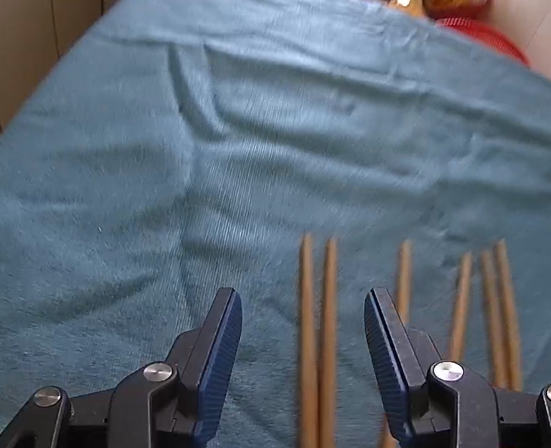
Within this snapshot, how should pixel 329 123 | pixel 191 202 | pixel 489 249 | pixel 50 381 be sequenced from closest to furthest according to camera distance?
1. pixel 50 381
2. pixel 191 202
3. pixel 489 249
4. pixel 329 123

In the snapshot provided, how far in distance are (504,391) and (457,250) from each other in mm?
181

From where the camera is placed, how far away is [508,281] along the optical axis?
0.224m

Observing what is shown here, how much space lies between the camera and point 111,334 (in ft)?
0.532

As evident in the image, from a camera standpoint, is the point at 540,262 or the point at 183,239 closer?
the point at 183,239

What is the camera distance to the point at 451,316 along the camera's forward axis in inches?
8.06

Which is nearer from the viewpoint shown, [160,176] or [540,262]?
[160,176]

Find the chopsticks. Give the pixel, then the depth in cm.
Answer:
(317, 382), 17.1 cm

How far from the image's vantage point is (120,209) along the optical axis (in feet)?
0.652

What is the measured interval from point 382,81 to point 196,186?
0.208 metres

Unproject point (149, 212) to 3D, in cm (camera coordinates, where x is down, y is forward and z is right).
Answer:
(-0.5, 20.2, -6.9)

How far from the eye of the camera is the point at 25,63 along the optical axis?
37.59 inches

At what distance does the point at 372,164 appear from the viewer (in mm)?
259

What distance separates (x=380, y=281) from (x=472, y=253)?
79 millimetres

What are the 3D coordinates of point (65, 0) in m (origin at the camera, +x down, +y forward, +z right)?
(-0.771, 1.041, -0.768)

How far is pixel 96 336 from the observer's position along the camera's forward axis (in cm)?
16.0

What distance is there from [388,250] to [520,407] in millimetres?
163

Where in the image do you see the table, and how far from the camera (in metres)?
(120,171), 0.212 metres

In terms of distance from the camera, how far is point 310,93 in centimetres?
28.8
